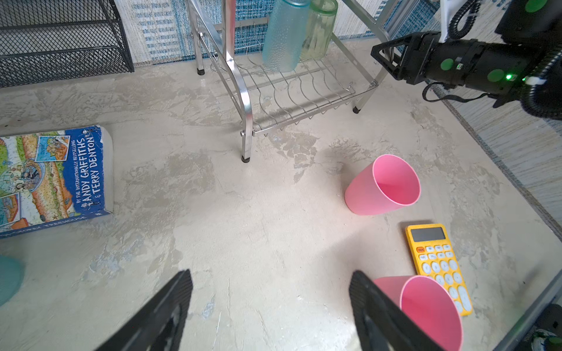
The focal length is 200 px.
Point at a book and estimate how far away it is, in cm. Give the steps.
Position in the image: (51, 176)
Opposite edges: (48, 132), (59, 224)
Size in the image = √((59 - 48)² + (224 - 132)²) = 93 px
Physical size ≈ 13.4 cm
Depth = focal length · physical size / size in the image = 200 · 13.4 / 93 = 28.8 cm
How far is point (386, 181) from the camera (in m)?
0.354
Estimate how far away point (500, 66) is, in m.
0.257
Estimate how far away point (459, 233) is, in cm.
40.1
